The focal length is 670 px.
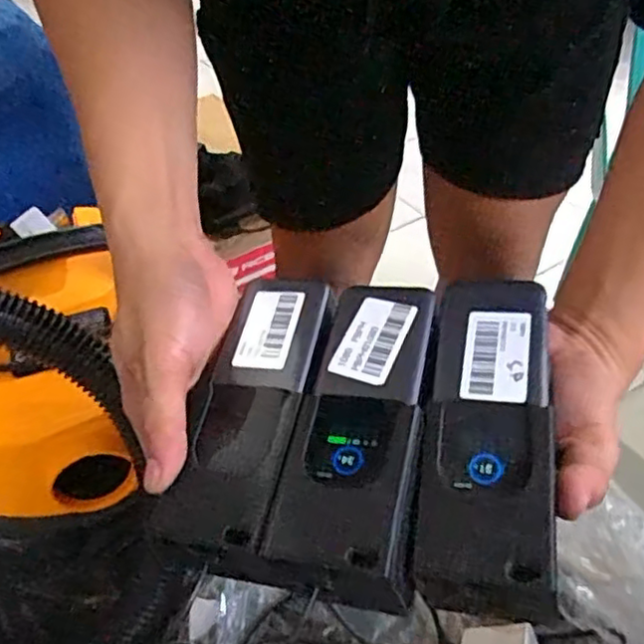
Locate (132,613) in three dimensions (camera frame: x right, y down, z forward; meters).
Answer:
(-0.137, 0.211, 0.495)

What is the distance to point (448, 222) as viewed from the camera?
63.8cm

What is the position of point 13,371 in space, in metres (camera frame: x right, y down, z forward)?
(-0.234, 0.037, 0.503)

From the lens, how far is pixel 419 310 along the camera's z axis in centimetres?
35.5

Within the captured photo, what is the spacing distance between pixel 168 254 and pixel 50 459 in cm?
21.9

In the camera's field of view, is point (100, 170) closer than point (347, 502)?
No

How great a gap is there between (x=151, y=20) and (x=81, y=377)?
268 millimetres

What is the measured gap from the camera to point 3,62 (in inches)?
31.18

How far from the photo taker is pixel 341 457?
315mm

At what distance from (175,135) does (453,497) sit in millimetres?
239

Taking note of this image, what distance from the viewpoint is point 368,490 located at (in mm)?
301

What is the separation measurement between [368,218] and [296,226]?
2.79 inches

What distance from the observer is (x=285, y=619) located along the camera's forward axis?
1.544 ft

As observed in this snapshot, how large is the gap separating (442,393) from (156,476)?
0.468ft

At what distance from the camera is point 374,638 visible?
0.471m

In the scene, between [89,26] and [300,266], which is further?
[300,266]

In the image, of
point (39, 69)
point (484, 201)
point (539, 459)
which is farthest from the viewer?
point (39, 69)

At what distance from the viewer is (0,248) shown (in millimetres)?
536

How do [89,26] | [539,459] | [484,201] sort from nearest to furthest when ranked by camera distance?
[539,459] < [89,26] < [484,201]

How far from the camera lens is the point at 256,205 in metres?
0.637

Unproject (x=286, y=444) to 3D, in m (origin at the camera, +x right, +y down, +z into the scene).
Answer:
(-0.018, 0.059, 0.329)

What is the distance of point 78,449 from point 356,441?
251 millimetres
